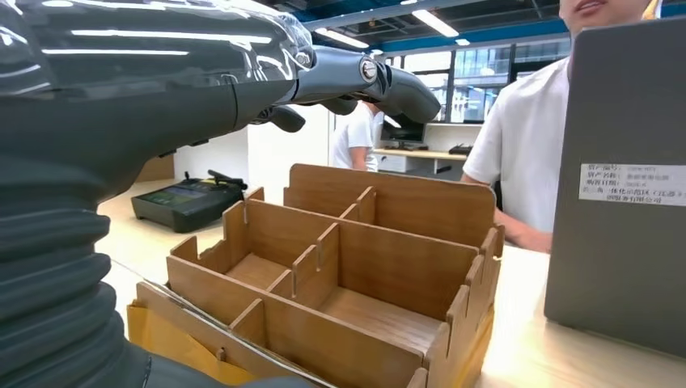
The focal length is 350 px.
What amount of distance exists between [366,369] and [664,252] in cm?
21.5

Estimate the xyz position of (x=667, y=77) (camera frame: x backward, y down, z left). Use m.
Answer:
(-0.194, -0.064, -0.182)

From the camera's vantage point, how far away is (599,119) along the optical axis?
0.713 ft

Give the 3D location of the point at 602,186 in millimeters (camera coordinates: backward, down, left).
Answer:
(-228, -3, -171)

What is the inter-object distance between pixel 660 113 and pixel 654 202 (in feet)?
0.18

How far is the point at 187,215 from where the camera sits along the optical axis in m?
0.49

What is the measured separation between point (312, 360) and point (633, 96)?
9.24 inches

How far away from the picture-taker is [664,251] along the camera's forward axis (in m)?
0.22

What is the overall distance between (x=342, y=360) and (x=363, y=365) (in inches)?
0.42

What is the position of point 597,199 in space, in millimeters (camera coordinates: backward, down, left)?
(-233, 5, -171)

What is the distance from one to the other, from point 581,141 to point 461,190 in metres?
0.09

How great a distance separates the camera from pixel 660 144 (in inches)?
8.08

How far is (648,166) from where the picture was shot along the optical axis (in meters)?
0.21

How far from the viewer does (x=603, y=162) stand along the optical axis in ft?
0.73

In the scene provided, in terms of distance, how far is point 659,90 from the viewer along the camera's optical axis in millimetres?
198

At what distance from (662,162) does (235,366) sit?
0.27 metres

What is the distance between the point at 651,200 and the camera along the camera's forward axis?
0.711ft

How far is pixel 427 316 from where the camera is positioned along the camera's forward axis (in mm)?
204
